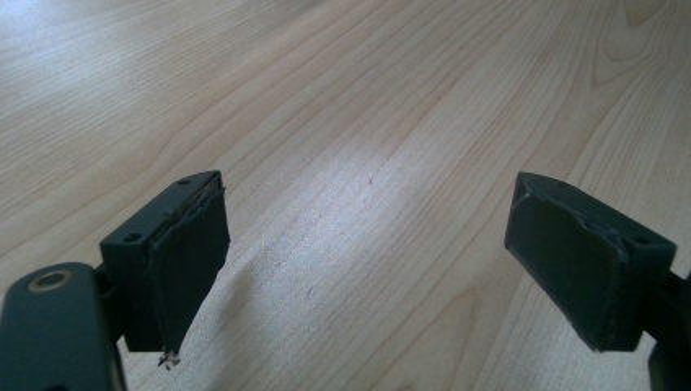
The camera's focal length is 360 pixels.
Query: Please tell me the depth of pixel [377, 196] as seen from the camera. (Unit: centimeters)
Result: Looks like 14.1 centimeters.
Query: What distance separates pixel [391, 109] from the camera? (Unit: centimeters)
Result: Estimated at 16.5 centimeters.
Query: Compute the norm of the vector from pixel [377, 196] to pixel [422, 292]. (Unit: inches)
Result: I'd say 1.6 inches.
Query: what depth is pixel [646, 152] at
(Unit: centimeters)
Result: 16.6 centimeters from the camera.
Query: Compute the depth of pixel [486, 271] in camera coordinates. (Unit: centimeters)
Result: Close to 12.9 centimeters.
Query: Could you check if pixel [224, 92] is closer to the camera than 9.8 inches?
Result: Yes.
